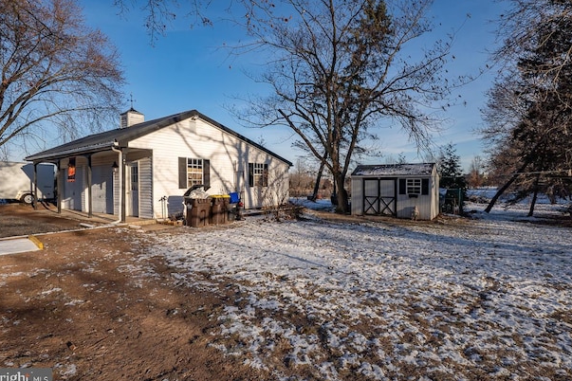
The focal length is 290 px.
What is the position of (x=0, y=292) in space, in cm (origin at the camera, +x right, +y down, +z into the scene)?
(-430, 153, 452)

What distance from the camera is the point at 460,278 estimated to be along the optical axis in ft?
17.2

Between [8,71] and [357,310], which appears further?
[8,71]

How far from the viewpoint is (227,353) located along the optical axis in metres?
2.91

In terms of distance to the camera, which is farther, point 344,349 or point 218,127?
point 218,127

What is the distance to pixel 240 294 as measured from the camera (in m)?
4.49

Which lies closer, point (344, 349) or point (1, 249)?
point (344, 349)

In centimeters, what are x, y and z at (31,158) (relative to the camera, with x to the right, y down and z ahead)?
(-1447, -183, 1696)

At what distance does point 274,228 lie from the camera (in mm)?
10979

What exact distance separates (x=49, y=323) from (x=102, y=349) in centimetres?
110

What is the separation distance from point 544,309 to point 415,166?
41.2 feet

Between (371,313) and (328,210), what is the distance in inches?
585

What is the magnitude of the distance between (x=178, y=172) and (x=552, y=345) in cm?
1248

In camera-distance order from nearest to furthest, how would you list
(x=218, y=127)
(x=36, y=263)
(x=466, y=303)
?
(x=466, y=303), (x=36, y=263), (x=218, y=127)

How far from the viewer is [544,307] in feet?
13.0

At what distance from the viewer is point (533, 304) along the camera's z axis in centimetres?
406

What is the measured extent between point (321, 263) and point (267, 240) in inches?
111

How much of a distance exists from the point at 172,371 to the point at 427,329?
2.74m

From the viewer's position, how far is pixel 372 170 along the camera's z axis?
54.4ft

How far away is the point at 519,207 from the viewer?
84.1ft

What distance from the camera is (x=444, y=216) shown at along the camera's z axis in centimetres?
1625

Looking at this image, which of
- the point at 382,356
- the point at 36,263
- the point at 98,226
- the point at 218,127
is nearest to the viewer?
the point at 382,356

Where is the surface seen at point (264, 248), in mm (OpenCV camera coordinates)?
(-555, 1488, 7571)
